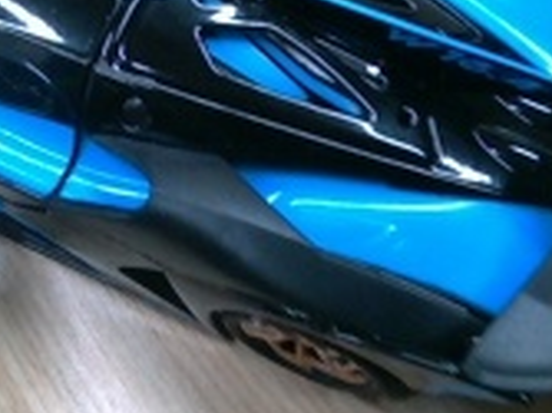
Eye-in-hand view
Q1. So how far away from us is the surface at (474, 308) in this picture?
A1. Measured from the camera, the surface at (474, 308) is 3.1 inches away.

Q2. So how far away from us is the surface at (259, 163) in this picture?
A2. Measured from the camera, the surface at (259, 163) is 3.5 inches away.

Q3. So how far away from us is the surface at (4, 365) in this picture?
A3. Measured from the camera, the surface at (4, 365) is 3.8 inches away.

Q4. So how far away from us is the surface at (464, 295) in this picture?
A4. Measured from the camera, the surface at (464, 295) is 3.2 inches away.

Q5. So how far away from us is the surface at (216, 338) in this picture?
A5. Measured from the camera, the surface at (216, 338) is 4.0 inches away.

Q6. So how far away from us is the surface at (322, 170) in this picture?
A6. Measured from the camera, the surface at (322, 170) is 3.4 inches away.

